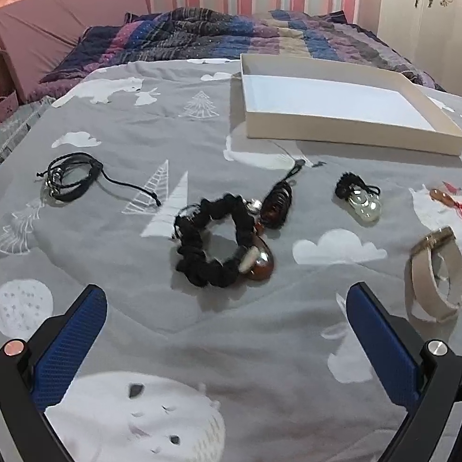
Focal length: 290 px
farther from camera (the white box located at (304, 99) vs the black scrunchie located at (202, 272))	The white box
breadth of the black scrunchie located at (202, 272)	5.3 cm
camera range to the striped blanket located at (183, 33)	158.0 cm
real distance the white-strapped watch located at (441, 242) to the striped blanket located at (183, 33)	182.7 cm
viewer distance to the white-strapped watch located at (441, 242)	18.4 cm
